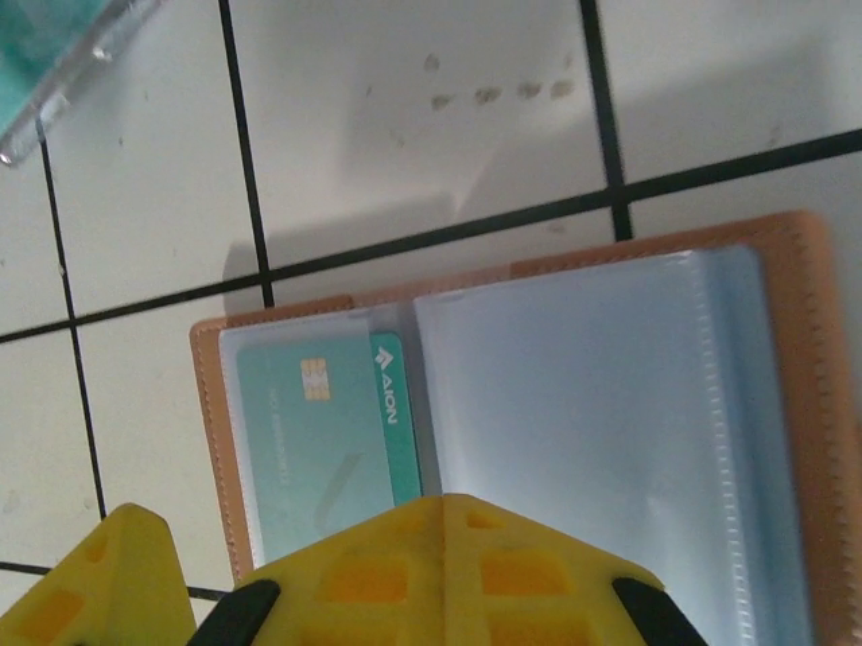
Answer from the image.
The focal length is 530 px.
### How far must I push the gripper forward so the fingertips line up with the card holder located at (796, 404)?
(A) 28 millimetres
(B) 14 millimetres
(B) 14 millimetres

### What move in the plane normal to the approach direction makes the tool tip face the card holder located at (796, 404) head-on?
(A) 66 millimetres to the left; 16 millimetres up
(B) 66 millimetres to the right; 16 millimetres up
(B) 66 millimetres to the right; 16 millimetres up

